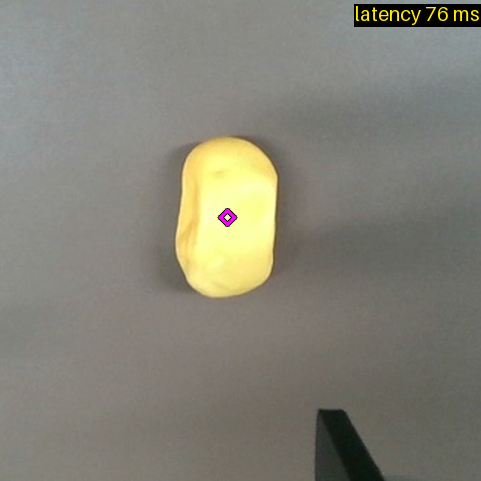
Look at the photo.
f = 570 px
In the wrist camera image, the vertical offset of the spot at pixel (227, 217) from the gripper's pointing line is 57 mm up.
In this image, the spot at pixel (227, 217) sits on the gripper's right.
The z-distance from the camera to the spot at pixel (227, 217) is 304 mm.
